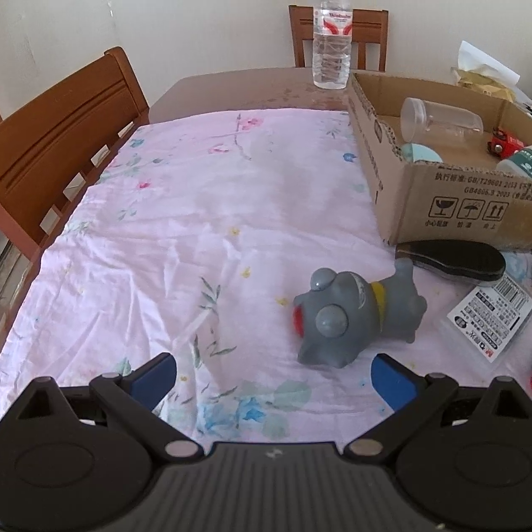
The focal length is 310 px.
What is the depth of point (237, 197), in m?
0.269
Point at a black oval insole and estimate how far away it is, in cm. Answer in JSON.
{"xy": [453, 261], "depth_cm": 19.6}
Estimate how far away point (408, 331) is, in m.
0.161
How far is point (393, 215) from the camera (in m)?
0.203
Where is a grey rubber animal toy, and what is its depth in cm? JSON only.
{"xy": [354, 319], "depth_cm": 15.4}
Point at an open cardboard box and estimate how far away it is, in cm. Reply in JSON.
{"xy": [488, 211], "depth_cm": 18.9}
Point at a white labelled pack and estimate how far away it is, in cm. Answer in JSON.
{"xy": [491, 314], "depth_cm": 17.5}
